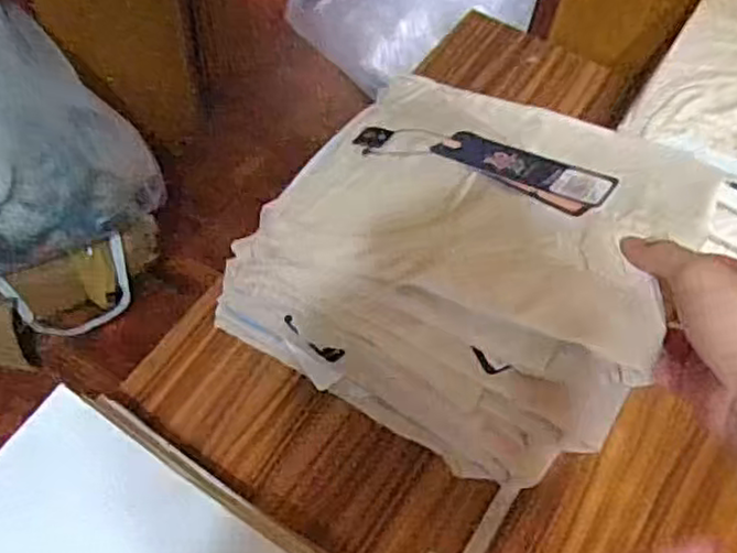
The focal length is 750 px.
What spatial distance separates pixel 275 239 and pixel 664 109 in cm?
30.3

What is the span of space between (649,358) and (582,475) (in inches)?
7.05

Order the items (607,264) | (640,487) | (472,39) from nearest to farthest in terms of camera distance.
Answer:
1. (607,264)
2. (640,487)
3. (472,39)

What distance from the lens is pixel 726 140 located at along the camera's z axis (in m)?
0.545

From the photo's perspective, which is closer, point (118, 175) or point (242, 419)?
point (242, 419)

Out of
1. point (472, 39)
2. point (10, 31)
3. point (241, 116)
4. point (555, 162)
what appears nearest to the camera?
point (555, 162)

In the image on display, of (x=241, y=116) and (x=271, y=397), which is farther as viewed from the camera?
(x=241, y=116)

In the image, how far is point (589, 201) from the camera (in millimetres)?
478

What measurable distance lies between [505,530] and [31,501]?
1.067 feet

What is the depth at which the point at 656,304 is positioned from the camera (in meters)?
0.435

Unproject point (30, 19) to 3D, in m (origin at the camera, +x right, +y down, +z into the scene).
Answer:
(-0.502, -0.382, 1.095)

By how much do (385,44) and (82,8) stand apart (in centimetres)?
70.7

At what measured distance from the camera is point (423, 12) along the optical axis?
1704 millimetres

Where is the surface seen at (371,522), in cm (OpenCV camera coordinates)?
(0.2, 17.8, 54.3)

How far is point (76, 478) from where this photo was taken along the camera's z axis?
0.469 meters

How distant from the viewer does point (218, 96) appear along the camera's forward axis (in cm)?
168.4

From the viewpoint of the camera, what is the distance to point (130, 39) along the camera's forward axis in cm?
146.8

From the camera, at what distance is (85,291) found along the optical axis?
1.372 metres

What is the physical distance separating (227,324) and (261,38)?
1323 mm

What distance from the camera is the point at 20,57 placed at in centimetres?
110.4

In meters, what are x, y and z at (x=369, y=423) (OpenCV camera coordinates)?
(0.001, 0.113, 0.577)

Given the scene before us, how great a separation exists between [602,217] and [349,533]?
0.917ft

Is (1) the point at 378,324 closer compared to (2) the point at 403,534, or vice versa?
(1) the point at 378,324
